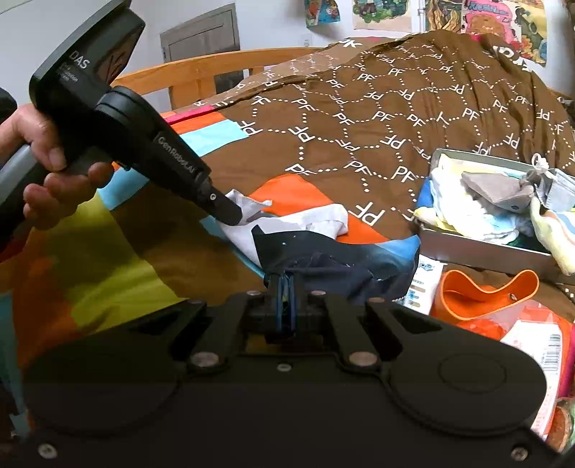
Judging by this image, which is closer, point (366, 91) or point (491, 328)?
point (491, 328)

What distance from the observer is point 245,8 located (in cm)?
118.4

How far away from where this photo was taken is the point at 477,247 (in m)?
0.22

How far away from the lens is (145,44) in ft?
6.14

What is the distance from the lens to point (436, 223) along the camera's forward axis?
251 mm

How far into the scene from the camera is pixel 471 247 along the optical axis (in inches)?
8.73

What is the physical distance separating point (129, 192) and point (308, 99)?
1.064 ft

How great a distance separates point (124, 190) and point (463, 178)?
0.41 m

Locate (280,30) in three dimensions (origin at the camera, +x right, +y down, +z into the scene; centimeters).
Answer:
(-2.5, -101.2, 116.5)

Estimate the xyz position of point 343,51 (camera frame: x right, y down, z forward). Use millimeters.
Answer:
(210, -607, 811)

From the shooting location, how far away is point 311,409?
0.134 feet

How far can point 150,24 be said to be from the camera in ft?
5.63

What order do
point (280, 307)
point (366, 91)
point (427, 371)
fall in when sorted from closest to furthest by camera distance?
1. point (427, 371)
2. point (280, 307)
3. point (366, 91)

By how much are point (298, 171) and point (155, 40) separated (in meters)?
2.43

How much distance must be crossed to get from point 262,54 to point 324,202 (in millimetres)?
604

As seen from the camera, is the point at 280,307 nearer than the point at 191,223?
Yes

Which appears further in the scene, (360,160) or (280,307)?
(360,160)

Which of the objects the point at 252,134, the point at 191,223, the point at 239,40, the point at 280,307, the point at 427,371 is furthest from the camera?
the point at 239,40

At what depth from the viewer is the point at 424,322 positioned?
2.79 inches

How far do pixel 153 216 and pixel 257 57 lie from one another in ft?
2.05

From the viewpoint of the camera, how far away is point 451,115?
0.43 meters

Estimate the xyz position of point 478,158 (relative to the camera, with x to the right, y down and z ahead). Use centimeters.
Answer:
(34.4, -11.0, 37.6)
